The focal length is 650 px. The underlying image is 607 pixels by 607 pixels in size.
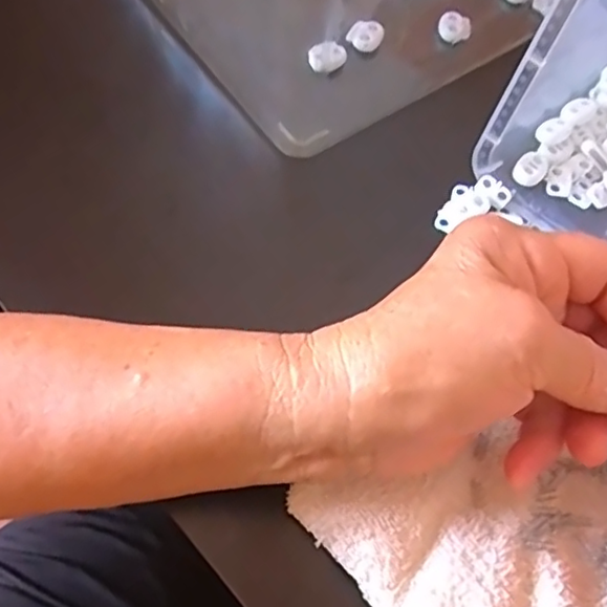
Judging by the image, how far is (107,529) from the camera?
0.423 m

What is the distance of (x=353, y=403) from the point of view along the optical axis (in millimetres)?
201

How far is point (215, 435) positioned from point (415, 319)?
7.5 centimetres

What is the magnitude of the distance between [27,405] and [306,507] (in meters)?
0.110

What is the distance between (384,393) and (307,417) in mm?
26

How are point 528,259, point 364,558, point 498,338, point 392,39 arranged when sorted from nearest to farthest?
point 498,338
point 528,259
point 364,558
point 392,39

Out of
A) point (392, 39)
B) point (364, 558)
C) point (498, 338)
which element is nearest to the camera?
point (498, 338)

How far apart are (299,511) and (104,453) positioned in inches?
3.18

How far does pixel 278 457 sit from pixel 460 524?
3.21 inches

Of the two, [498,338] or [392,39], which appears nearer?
[498,338]

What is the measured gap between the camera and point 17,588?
0.392 meters

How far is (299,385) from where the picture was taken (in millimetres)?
207

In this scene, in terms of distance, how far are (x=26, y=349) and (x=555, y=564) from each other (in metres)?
0.208

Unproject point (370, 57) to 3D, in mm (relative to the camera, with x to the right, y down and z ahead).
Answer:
(39, -144, 381)

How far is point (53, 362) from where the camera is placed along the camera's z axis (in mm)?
225

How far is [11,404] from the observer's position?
0.222m

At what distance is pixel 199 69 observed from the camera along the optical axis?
15.16 inches

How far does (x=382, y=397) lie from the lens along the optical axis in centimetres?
19.8

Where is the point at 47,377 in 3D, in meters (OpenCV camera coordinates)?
(-0.088, 0.025, 0.223)

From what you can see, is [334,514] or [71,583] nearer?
[334,514]

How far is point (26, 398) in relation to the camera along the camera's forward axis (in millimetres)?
221

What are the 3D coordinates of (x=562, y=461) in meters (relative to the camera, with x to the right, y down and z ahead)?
(0.106, 0.065, 0.267)

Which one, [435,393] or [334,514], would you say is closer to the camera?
[435,393]
